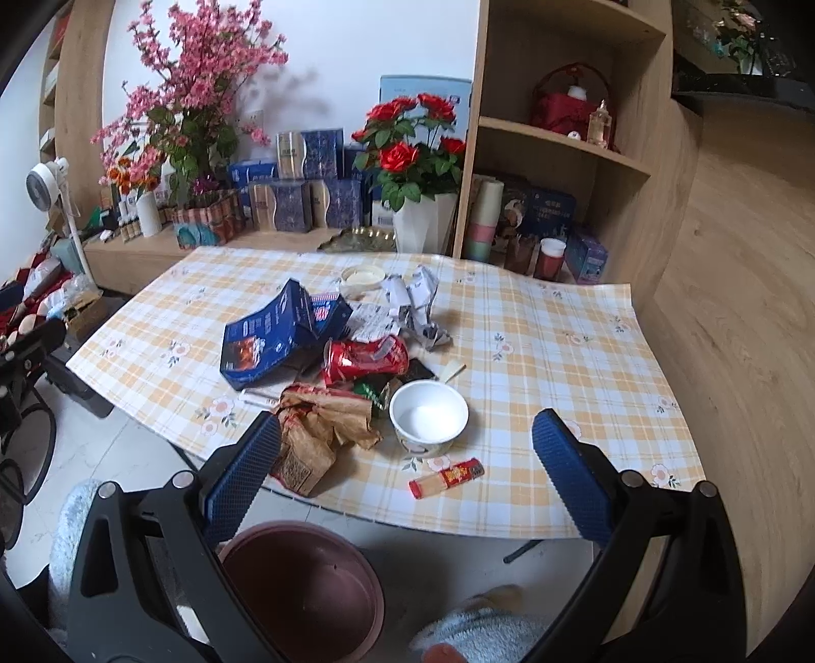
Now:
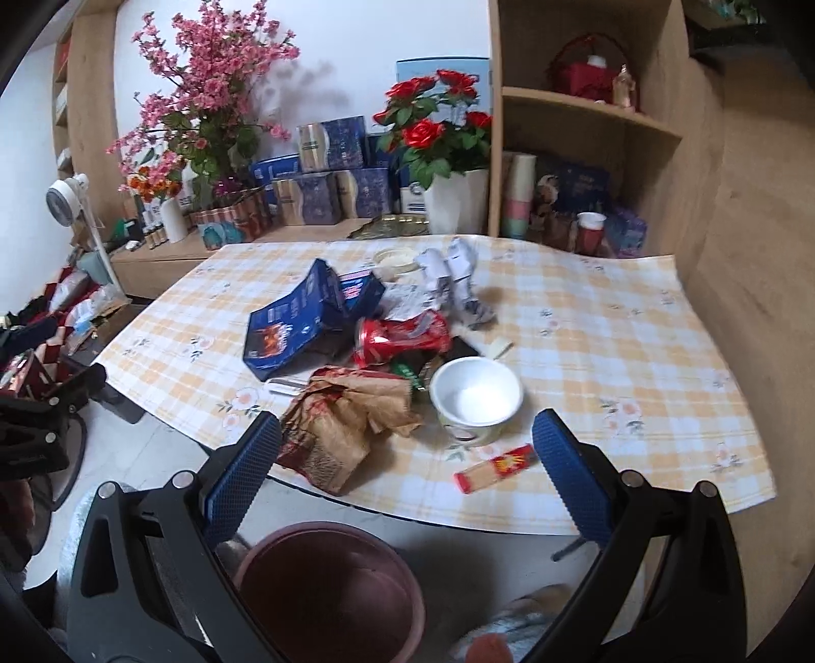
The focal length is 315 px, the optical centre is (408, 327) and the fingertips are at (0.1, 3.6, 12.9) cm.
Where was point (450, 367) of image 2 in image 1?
[406, 389]
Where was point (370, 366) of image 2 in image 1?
[336, 383]
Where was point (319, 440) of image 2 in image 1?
[292, 449]
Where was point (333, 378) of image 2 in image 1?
[304, 394]
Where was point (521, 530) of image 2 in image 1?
[468, 532]
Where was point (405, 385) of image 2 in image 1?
[367, 405]
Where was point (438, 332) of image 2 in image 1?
[398, 358]
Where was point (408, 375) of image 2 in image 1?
[370, 394]
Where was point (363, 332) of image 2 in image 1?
[331, 353]
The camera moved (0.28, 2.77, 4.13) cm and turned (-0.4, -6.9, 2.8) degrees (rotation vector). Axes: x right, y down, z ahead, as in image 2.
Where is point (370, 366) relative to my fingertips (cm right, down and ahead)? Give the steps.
Same point in image 1: (336, 383)
Lens distortion: too large to triangulate
Depth ≈ 35.6 cm
Right of the camera = (x - centre x) × depth / focal length = (370 - 408) × 35.6 / 315 = -4.3 cm
Down from the camera = (y - centre y) × depth / focal length = (366 - 327) × 35.6 / 315 = 4.4 cm
Offset = (right, down, depth) - fingertips = (-4.3, 4.4, 35.6) - (0.1, 3.6, 12.9) = (-4.4, 0.8, 22.7) cm
Between the fingers? no
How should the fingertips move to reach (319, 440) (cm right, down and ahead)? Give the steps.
Same point in image 1: (292, 449)
Lens distortion: too large to triangulate
Depth ≈ 26.3 cm
Right of the camera ≈ -8.0 cm
Down from the camera ≈ 10.2 cm
Offset = (right, down, depth) - fingertips = (-8.0, 10.2, 26.3) - (0.1, 3.6, 12.9) = (-8.1, 6.6, 13.4) cm
Between the fingers? no
